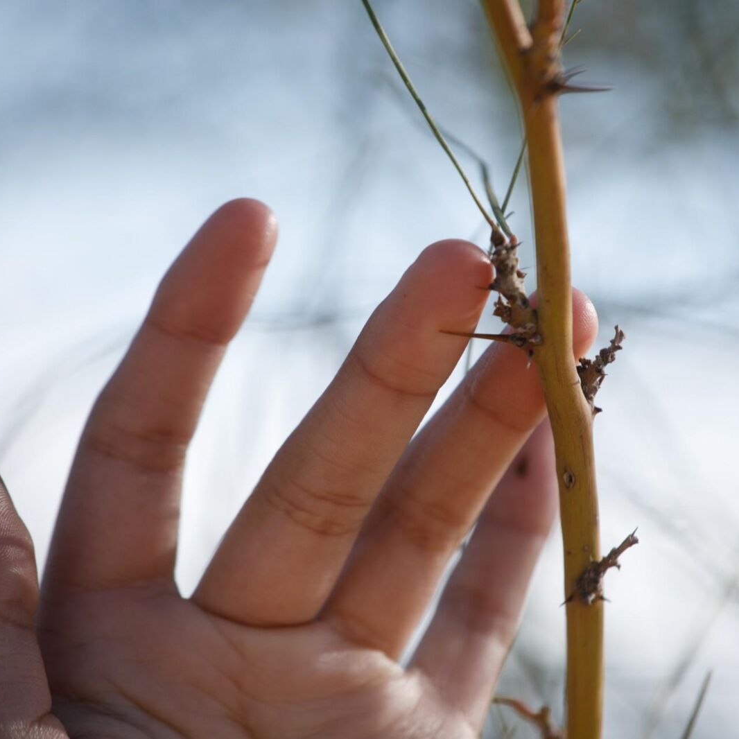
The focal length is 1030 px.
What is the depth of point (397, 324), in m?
0.224
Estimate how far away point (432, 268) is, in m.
0.217
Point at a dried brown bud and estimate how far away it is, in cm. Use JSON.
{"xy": [597, 366], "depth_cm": 18.5}
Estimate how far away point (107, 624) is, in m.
0.253
